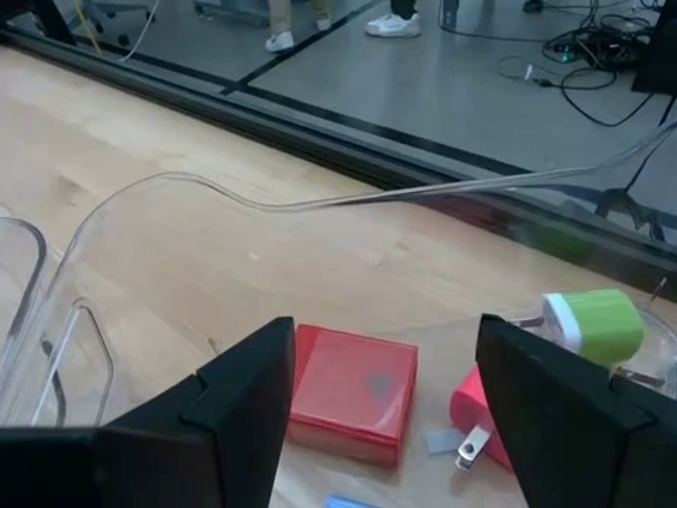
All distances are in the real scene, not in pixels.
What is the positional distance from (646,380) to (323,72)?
2.287 meters

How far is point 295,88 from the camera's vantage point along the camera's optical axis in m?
2.183

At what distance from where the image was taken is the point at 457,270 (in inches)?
10.13

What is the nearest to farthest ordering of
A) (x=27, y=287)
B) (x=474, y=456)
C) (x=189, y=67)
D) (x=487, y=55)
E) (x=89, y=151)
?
1. (x=474, y=456)
2. (x=27, y=287)
3. (x=89, y=151)
4. (x=487, y=55)
5. (x=189, y=67)

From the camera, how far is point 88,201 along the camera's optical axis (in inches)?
13.22

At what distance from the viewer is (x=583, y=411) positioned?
6.5 cm

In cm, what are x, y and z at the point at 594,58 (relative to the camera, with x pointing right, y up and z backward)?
(114.7, 87.5, -203.1)

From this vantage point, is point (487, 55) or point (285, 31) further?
point (285, 31)

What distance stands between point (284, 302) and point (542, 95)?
6.636 feet

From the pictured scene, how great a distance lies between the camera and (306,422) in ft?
0.591

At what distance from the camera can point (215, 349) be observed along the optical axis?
0.238 meters

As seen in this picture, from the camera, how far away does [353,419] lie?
177 mm

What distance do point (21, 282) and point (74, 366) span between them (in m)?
0.086

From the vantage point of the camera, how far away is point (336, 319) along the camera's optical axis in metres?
0.242

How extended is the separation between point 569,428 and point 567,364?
0.011m

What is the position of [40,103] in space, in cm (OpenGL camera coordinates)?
(-29.7, 15.0, -45.4)

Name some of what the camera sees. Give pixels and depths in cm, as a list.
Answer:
- green-and-white plug (593, 325): 18.4 cm
- red block (353, 395): 18.3 cm

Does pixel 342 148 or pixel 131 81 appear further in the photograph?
pixel 131 81
